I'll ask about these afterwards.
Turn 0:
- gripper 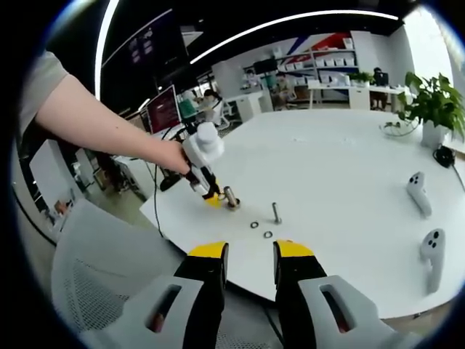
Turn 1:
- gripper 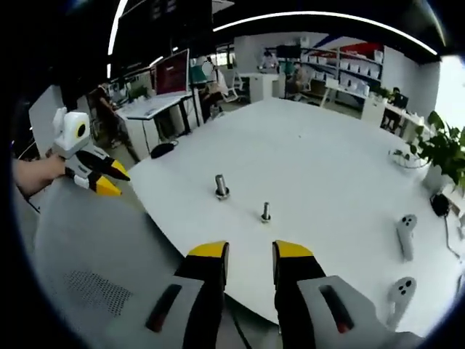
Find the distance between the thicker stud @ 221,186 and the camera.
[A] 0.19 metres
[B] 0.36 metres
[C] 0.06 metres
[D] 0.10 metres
B
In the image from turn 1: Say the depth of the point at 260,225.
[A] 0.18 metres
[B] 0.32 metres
B
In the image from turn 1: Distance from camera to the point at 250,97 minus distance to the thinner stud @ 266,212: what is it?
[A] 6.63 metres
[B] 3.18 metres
B
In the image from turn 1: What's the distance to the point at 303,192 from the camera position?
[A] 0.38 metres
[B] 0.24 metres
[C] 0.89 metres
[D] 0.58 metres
A
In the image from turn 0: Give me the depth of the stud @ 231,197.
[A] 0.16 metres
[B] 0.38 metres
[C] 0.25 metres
B
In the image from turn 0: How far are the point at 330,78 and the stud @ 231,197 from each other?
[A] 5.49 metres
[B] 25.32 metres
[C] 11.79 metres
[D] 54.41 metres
A
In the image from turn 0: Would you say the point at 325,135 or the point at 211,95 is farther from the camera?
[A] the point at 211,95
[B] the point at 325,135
A
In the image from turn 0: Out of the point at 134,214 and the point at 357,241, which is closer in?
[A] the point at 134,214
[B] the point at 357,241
B
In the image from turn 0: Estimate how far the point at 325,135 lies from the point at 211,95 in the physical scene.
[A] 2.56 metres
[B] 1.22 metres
A
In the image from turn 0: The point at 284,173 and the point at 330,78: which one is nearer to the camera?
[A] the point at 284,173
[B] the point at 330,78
A
